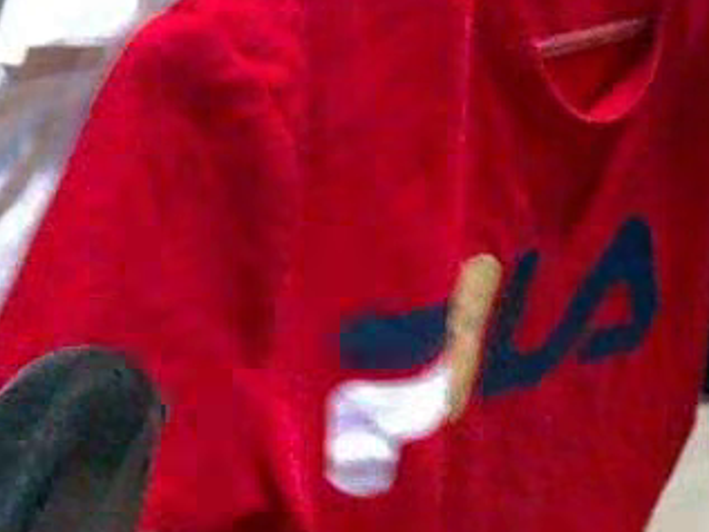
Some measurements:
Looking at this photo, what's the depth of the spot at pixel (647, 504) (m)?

0.551 m

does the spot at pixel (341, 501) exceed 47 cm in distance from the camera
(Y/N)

N

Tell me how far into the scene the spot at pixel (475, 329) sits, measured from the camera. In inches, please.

16.2 in

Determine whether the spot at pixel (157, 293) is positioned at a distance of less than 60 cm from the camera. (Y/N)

Y

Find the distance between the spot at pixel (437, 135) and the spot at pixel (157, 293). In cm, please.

10.6 cm

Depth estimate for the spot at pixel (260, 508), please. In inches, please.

12.4 in

